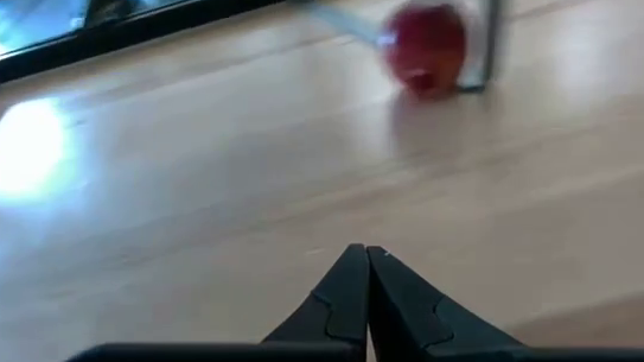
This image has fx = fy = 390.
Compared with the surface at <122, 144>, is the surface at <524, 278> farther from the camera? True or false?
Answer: false
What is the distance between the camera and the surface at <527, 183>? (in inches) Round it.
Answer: 6 in
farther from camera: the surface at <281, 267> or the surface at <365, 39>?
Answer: the surface at <365, 39>
